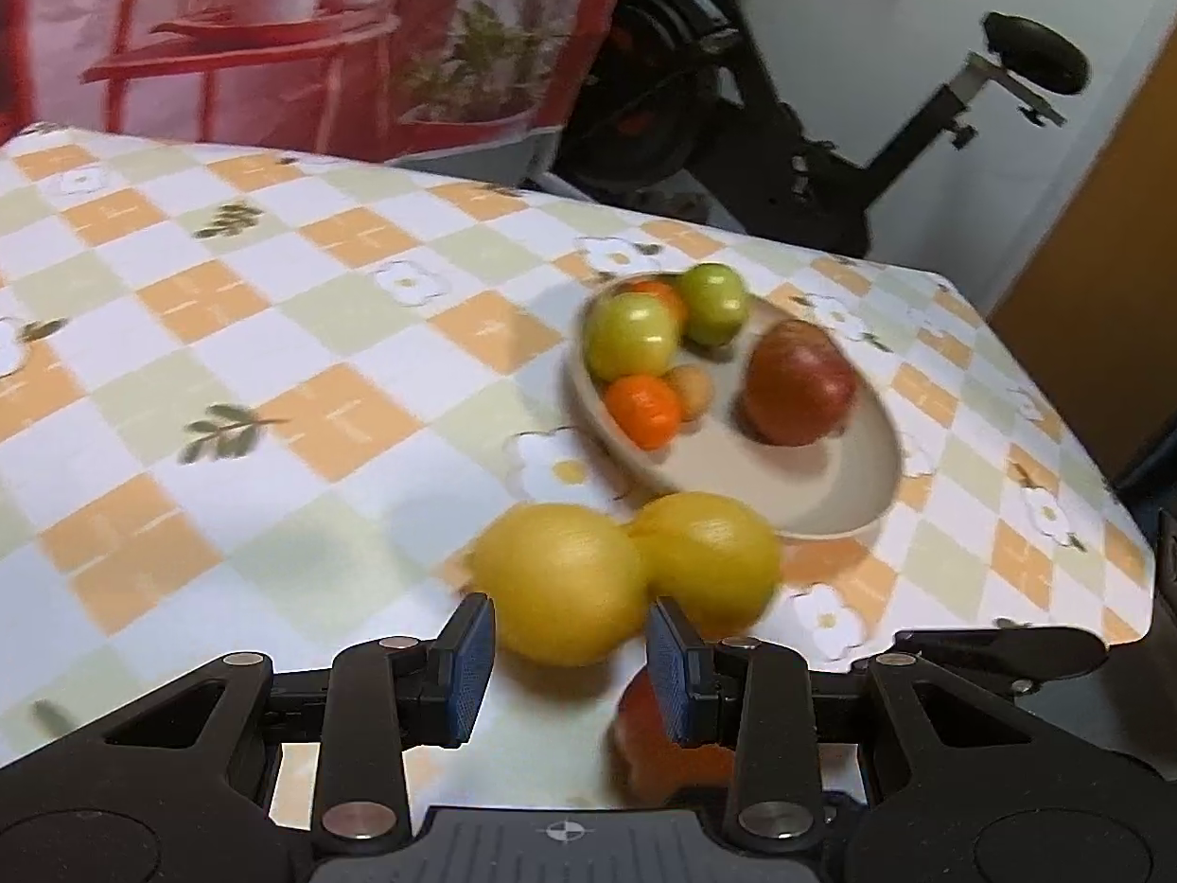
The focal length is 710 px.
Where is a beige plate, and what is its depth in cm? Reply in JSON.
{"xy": [825, 490], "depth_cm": 36.3}
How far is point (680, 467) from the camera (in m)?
0.341
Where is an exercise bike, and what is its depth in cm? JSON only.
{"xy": [652, 114], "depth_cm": 131.4}
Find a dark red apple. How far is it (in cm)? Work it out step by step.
Position in the image: (799, 379)
Endpoints: (759, 340), (830, 432)
Span in the image = √((830 − 759)² + (432 − 340)²) = 116 px
Actual span ≈ 6.0 cm
Distance from the camera = focal length × actual span / span in the image = 710 × 6.0 / 116 = 36.7 cm
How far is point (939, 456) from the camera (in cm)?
42.8
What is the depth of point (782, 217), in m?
1.287
